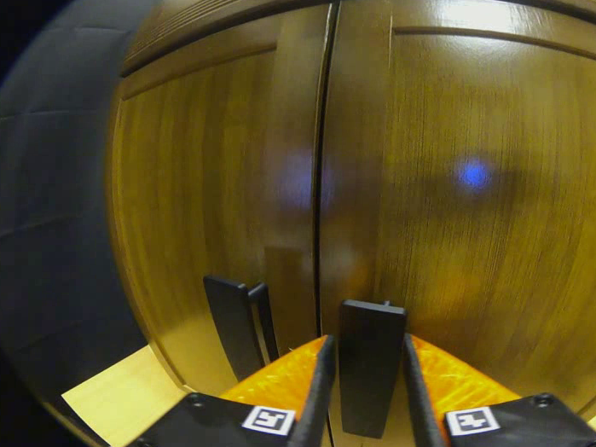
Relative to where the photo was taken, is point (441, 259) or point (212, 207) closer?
point (441, 259)

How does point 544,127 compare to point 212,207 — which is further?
point 212,207

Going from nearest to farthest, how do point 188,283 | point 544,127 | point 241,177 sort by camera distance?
1. point 544,127
2. point 241,177
3. point 188,283

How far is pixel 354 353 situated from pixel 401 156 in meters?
0.113

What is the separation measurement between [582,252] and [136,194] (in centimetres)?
33.9

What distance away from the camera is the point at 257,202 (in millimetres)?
162

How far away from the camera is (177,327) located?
0.857 ft

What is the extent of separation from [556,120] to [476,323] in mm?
128

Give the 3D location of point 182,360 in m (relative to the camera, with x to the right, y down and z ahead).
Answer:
(-0.164, 0.194, 0.293)

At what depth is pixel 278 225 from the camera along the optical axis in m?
0.159

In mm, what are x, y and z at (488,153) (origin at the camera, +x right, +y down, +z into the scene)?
(82, -36, 96)

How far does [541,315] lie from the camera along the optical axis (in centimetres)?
9.5

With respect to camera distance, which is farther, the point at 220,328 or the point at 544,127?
the point at 220,328

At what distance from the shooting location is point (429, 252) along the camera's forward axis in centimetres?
12.0

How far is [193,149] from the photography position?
0.180m

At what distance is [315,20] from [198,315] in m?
0.269

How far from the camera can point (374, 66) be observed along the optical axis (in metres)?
0.110

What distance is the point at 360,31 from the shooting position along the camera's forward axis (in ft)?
0.353

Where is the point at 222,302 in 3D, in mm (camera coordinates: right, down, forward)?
(-47, 52, 155)

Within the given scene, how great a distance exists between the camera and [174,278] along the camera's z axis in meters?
0.231

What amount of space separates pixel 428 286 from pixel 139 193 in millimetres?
253

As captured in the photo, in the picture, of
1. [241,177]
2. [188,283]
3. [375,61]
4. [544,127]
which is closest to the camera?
[544,127]

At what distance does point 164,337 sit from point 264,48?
14.06 inches
